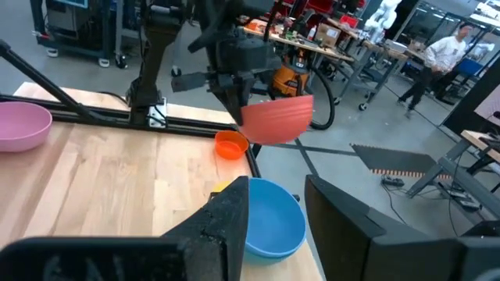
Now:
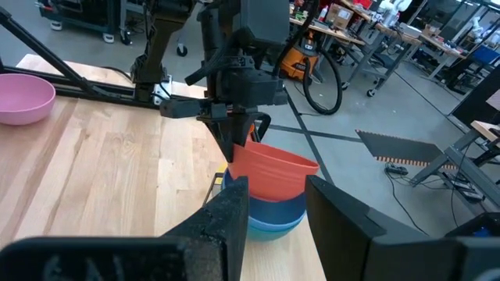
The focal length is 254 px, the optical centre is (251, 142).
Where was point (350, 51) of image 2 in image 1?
[340, 67]
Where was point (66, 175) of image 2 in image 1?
[62, 200]
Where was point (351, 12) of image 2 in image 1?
[339, 30]
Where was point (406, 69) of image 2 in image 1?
[395, 83]
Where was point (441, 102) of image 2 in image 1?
[432, 113]
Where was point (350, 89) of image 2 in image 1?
[342, 104]
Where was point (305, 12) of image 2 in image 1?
[295, 32]
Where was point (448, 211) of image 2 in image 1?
[447, 222]
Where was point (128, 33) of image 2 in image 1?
[123, 57]
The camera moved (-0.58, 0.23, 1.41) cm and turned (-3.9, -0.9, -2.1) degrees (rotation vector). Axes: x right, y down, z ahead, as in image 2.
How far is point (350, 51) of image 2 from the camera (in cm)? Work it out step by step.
Match in image 1: (340, 67)
Lens distortion: small
Without the rotation = (340, 67) rotated by (3.9, 0.9, 2.1) degrees = (350, 51)
Shift in x = 350 - 350 = 0 px, too small to triangulate
Depth ~ 375.5 cm
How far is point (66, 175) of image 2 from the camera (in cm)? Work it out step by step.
Match in image 1: (62, 200)
Lens distortion: small
Without the rotation = (62, 200) rotated by (3.9, 0.9, 2.1) degrees = (69, 175)
Shift in x = 69 - 66 = 3 px, too small to triangulate
Depth ~ 55.6 cm
